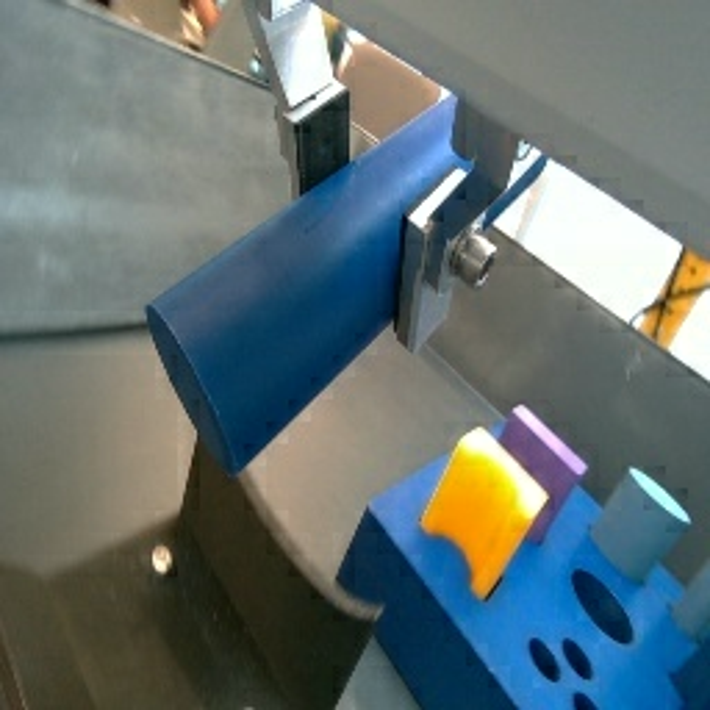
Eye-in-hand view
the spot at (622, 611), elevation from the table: 0.04 meters.
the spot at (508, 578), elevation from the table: 0.04 meters.
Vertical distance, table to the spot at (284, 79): 0.19 meters.
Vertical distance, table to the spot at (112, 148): 0.09 meters.
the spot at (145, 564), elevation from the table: 0.00 meters.
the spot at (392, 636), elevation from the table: 0.00 meters.
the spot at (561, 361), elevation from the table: 0.08 meters.
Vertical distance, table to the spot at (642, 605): 0.04 meters.
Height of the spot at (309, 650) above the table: 0.03 meters.
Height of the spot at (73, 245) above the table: 0.04 meters.
